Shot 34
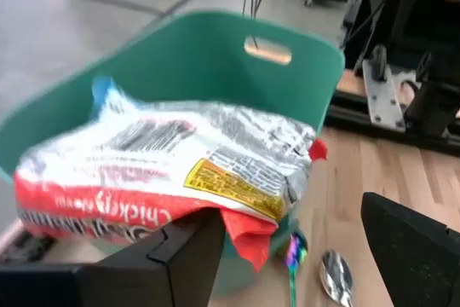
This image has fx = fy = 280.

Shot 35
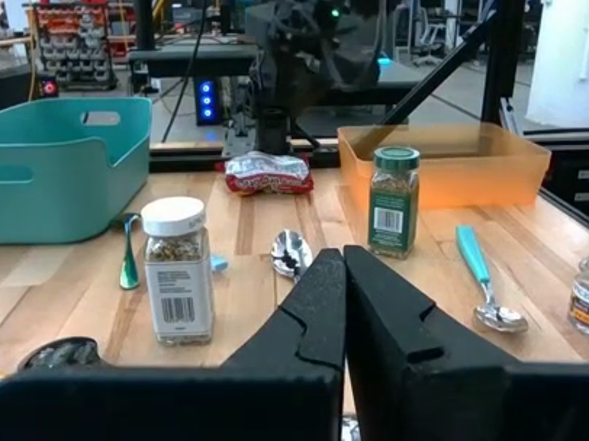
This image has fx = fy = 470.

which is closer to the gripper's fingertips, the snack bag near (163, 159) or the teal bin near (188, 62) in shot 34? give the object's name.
snack bag

